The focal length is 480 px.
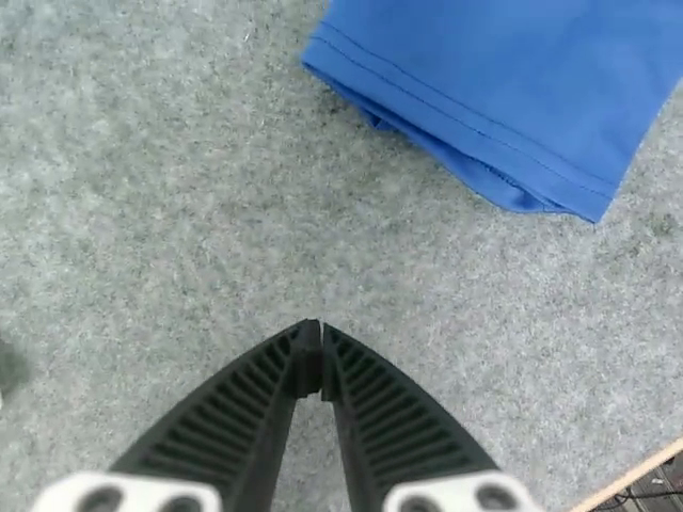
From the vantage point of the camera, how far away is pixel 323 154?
9.05 inches

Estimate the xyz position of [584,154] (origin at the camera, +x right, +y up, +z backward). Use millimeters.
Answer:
(101, 45, -211)

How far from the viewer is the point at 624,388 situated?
0.247 m

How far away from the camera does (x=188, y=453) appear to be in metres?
0.083

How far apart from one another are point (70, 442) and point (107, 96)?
0.533 feet

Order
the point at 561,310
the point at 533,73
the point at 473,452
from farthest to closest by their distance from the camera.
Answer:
the point at 561,310 → the point at 533,73 → the point at 473,452

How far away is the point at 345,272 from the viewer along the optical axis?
0.234 metres

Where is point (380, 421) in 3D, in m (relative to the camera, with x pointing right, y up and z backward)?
(0.006, -0.032, -0.093)

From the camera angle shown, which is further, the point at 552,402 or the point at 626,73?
the point at 552,402

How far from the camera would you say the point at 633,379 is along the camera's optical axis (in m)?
0.247

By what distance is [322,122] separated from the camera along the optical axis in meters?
0.229

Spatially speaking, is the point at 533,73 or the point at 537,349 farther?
the point at 537,349

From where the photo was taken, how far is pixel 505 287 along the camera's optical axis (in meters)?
0.240

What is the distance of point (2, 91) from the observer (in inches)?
8.60

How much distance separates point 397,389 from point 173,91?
7.23 inches

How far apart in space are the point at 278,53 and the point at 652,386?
9.82 inches

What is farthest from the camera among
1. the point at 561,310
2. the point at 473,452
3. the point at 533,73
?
the point at 561,310

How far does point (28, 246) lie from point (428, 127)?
0.191 meters

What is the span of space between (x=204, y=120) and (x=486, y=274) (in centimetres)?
15.4

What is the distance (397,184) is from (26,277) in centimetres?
18.0

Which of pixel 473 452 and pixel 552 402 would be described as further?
pixel 552 402

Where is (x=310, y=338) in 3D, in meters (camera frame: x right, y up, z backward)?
(-0.011, -0.022, -0.126)

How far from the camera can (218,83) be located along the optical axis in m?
0.224
